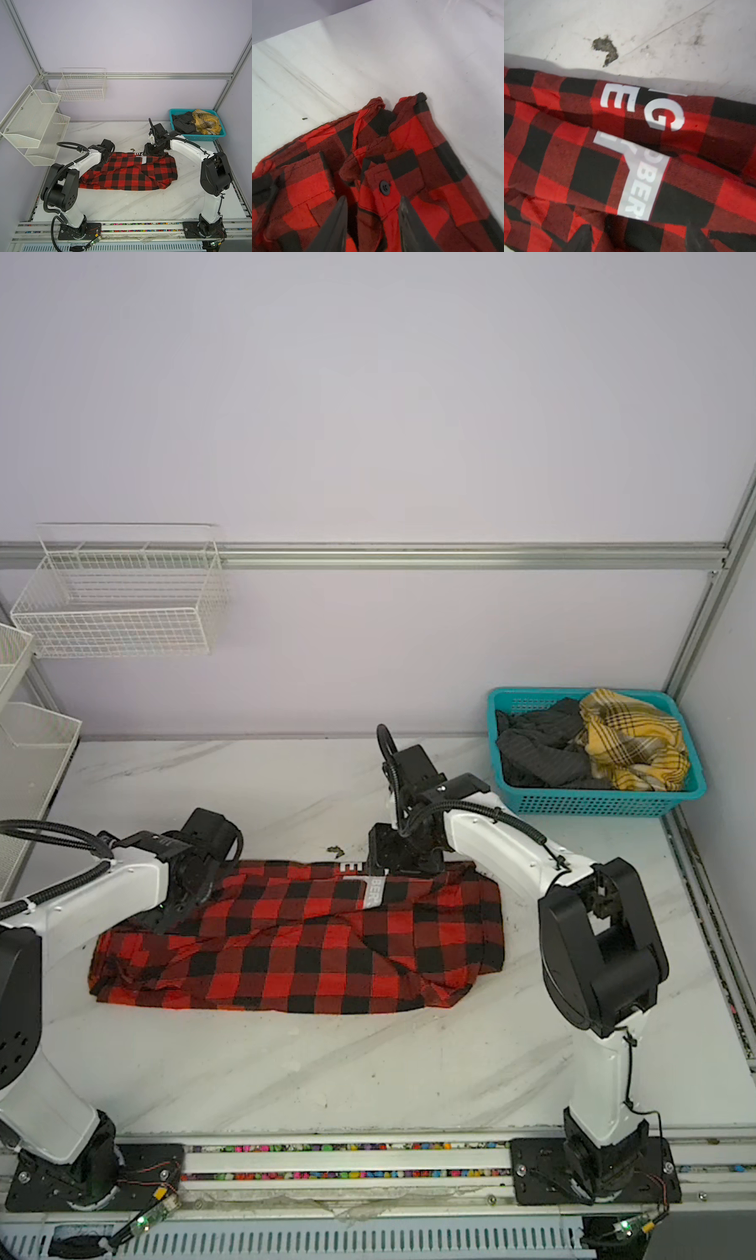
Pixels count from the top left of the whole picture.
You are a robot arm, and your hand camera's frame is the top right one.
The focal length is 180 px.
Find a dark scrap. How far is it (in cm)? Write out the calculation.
Position in the image: (605, 48)
Opposite edges: (598, 37), (612, 62)
Size in the image = sqrt((612 - 598)**2 + (62 - 37)**2) = 29 px
Actual size ~ 2.8 cm
Distance from the camera = focal length * actual size / size in the image = 180 * 2.8 / 29 = 17.4 cm
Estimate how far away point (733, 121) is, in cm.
13.5
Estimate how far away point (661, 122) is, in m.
0.16
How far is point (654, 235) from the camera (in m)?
0.19
